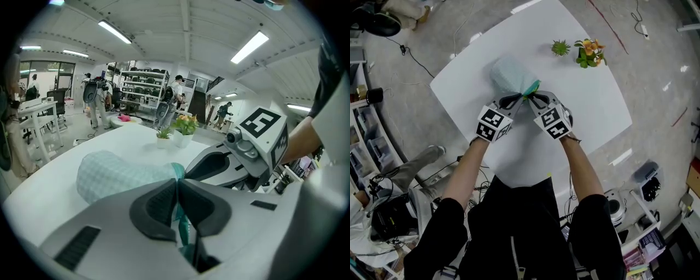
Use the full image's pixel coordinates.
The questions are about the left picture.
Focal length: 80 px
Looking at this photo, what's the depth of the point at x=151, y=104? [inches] 110 in
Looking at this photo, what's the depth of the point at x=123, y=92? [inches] 108 in
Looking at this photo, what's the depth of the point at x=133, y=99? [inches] 131 in
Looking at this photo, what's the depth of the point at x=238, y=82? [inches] 95 in
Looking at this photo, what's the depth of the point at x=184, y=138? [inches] 14 in
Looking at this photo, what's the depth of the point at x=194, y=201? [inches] 3 in
